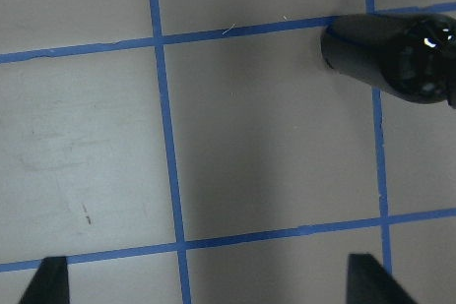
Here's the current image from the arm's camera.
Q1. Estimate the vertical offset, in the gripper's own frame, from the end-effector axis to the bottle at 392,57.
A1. 0.071 meters up

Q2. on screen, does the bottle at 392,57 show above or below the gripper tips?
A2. above

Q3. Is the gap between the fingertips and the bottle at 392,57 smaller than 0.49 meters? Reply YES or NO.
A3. YES

